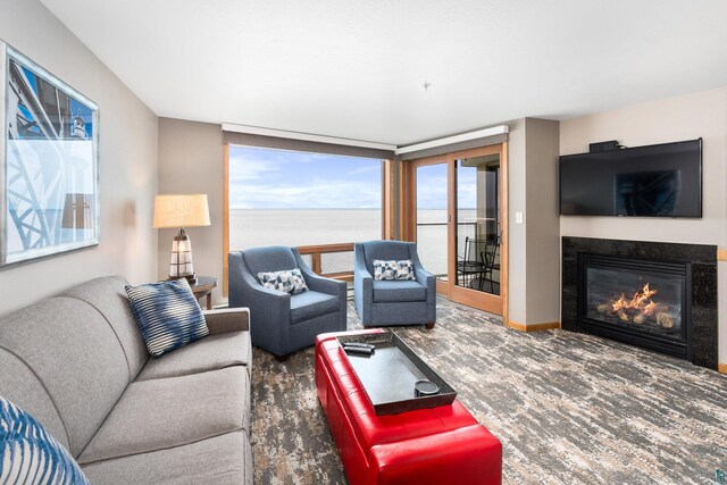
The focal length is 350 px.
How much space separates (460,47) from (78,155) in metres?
2.32

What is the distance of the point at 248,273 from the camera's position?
3.38 meters

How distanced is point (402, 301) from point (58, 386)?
302cm

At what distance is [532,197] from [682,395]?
6.85 feet

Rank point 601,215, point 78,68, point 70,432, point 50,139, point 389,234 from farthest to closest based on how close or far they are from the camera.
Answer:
point 389,234 > point 601,215 > point 78,68 > point 50,139 > point 70,432

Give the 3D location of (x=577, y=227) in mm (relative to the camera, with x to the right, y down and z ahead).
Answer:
(2335, -161, 3824)

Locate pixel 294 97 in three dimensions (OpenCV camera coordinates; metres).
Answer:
(-0.60, -1.27, 3.07)

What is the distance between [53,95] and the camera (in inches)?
68.9

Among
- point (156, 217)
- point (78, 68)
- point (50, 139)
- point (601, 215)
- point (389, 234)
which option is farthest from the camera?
point (389, 234)

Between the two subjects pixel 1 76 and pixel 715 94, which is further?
pixel 715 94

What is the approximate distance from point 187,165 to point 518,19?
3.38 m

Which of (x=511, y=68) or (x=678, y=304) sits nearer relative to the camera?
(x=511, y=68)

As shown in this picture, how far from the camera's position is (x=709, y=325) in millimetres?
2928

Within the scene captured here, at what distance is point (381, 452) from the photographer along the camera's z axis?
1.24 metres

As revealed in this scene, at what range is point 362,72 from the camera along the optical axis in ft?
8.29

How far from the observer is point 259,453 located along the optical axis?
185 centimetres

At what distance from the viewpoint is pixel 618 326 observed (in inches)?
139

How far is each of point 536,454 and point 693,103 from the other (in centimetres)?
319

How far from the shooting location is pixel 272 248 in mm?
3734

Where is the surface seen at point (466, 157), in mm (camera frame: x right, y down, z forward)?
(1321, -1094, 4504)

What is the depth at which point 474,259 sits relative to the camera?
460 centimetres

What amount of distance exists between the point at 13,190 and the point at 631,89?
4.09m

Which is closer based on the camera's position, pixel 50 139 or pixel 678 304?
pixel 50 139
